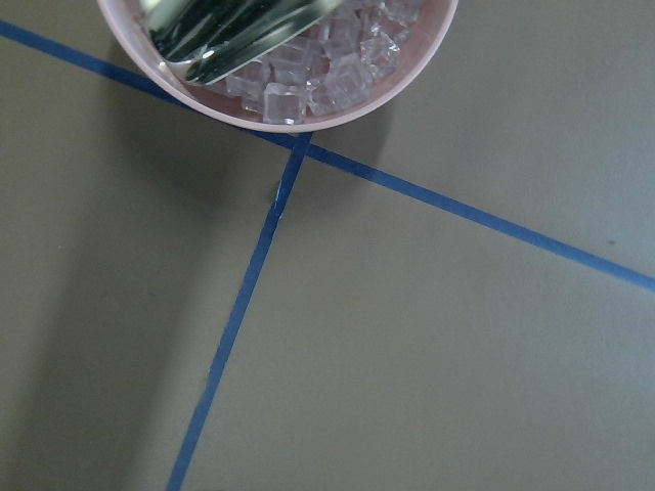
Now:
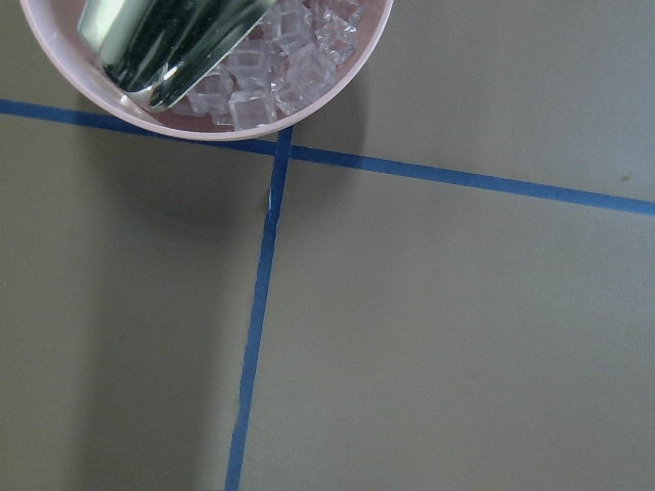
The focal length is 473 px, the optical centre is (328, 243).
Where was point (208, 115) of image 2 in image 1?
[239, 98]
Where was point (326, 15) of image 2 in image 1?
[374, 29]
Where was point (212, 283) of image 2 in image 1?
[205, 261]
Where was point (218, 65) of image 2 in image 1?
[260, 53]
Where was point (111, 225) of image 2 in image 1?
[116, 183]
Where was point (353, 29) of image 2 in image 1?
[397, 48]
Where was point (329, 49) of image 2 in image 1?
[370, 62]
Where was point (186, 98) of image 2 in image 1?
[224, 79]
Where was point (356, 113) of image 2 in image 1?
[378, 126]
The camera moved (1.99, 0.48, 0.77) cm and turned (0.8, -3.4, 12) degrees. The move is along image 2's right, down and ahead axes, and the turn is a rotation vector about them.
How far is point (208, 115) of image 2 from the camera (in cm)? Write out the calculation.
In image 1: (239, 98)
Lens distortion: small
With the camera's turn undone = (239, 98) rotated by (-0.8, 3.4, -12) degrees = (241, 125)
Parallax in x = 241 − 208 = 33 px
Pixels from centre = 241 − 328 = -87 px
Depth = (focal length × move right − pixels from centre × move ahead) ÷ parallax = (473 × 1.99 − (-87) × 0.77) ÷ 33 = (941.27 − (-66.99)) ÷ 33 = 1008.26 ÷ 33 = 30.6 cm
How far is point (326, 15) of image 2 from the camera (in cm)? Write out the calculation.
In image 1: (374, 29)
Lens distortion: small
With the camera's turn undone = (374, 29) rotated by (-0.8, 3.4, -12) degrees = (357, 28)
Parallax in x = 357 − 326 = 31 px
Pixels from centre = 357 − 328 = 29 px
Depth = (focal length × move right − pixels from centre × move ahead) ÷ parallax = (473 × 1.99 − 29 × 0.77) ÷ 31 = (941.27 − 22.33) ÷ 31 = 918.94 ÷ 31 = 29.6 cm
